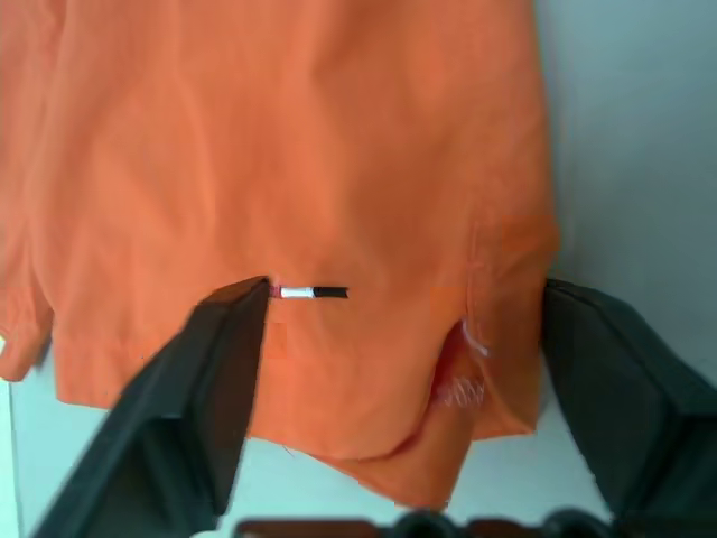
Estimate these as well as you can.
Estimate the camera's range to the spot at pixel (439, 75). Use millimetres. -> 97 mm.
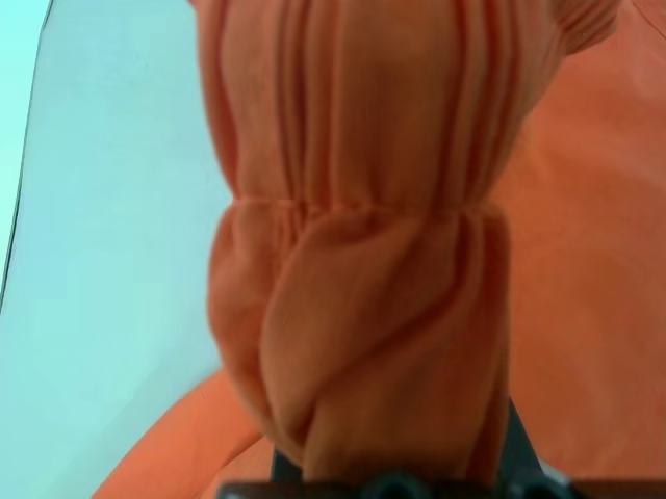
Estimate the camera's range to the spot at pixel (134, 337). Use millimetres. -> 221 mm.
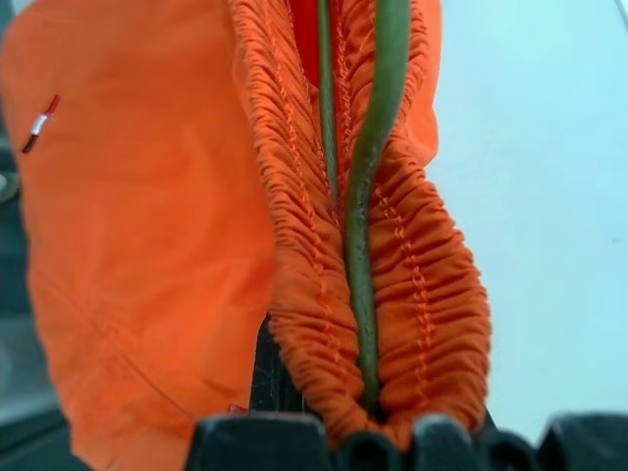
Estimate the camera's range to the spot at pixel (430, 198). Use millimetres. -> 73 mm.
